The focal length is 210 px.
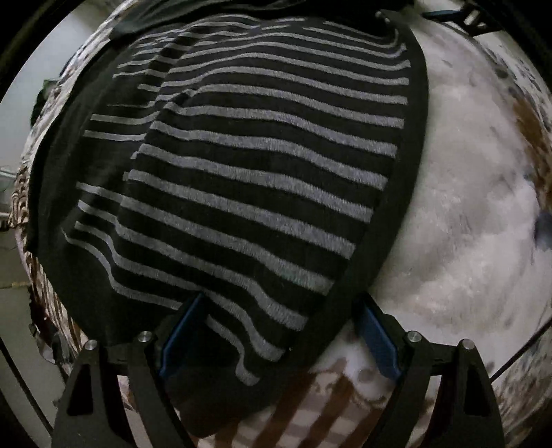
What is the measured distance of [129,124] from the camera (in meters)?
0.14

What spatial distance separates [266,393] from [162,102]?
0.22 meters

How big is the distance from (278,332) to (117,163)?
17.4 cm

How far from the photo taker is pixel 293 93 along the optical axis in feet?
0.33

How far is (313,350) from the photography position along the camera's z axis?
91 mm

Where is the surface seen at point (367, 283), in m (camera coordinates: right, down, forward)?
(0.041, 0.023, 0.089)

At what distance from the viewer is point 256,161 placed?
0.332 feet

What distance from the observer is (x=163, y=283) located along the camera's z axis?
10.9cm

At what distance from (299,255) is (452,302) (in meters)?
0.09

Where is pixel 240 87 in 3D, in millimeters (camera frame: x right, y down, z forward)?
(-22, -88, 103)

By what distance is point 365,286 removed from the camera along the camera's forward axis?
0.09 metres

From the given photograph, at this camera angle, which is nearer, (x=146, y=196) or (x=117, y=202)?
(x=146, y=196)

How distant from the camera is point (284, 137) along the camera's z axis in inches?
3.96

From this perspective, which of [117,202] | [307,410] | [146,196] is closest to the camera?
[307,410]

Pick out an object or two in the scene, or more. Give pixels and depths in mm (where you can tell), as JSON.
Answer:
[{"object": "black garment", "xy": [261, 179], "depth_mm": 101}, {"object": "floral blanket", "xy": [476, 206]}]

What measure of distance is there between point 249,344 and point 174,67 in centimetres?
22.7

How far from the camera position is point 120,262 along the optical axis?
0.10m
